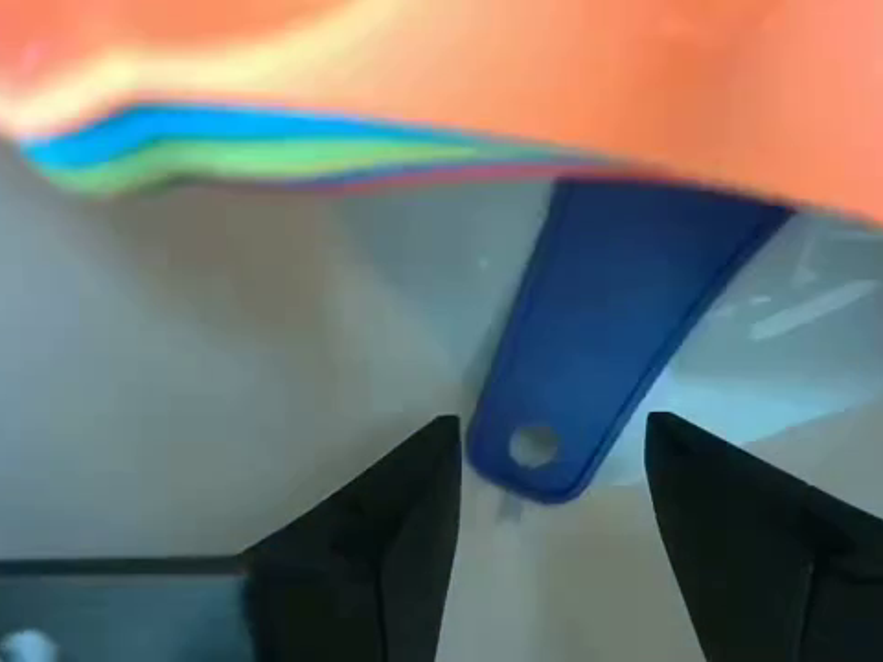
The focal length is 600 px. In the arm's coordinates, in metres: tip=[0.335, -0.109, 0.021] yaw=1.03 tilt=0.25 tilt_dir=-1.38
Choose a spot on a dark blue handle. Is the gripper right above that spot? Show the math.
Dark blue handle: pixel (611, 315)
Spot straight below the gripper: (563, 372)
Gap right in the picture ≈ 0.010 m
Gap up in the picture ≈ 0.015 m
Picture right, in the arm's axes = (cos(yaw), sin(yaw)) = (cos(1.03), sin(1.03)) = (0.515, 0.857)
Picture up, in the arm's axes = (-sin(yaw), cos(yaw)) = (-0.857, 0.515)
Move = gap right × picture right + gap up × picture up = 0.010 × (0.515, 0.857) + 0.015 × (-0.857, 0.515) = (-0.008, 0.016) m
Goal = tip + move = (0.335, -0.109) + (-0.008, 0.016) = (0.327, -0.093) m
Length of the move = √((-0.008)² + 0.016²) = 0.018 m
Lined up (within 0.02 m)? 0.018 < 0.02, so yes
